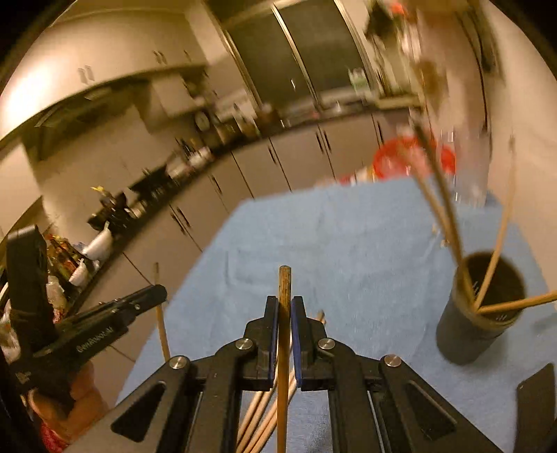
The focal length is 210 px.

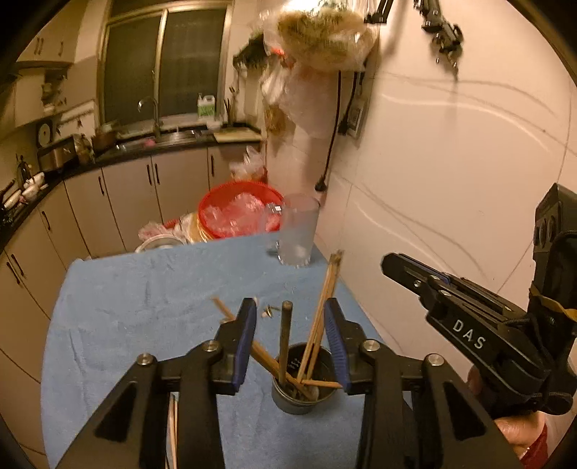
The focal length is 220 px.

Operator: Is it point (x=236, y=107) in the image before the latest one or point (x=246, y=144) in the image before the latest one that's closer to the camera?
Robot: It looks like point (x=246, y=144) in the image before the latest one is nearer.
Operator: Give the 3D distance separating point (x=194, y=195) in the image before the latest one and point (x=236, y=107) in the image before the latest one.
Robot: Around 120.5 cm.
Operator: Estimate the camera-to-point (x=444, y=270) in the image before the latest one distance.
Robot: Roughly 24.1 cm from the viewpoint.
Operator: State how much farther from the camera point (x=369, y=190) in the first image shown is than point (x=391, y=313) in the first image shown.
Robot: By about 22.7 cm.
